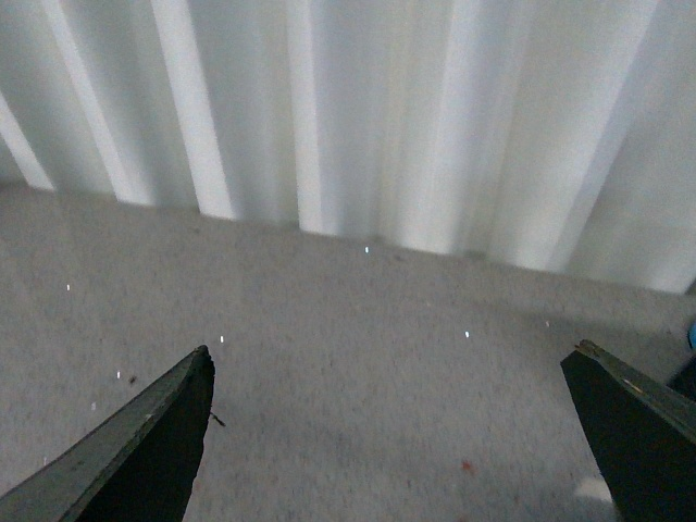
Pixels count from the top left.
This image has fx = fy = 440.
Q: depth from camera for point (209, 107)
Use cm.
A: 52.3 cm
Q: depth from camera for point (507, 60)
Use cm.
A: 43.0 cm
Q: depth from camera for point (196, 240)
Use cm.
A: 58.4 cm
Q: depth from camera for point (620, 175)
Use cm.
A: 47.6 cm
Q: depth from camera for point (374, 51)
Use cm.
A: 46.4 cm
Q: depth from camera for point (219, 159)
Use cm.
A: 56.8 cm
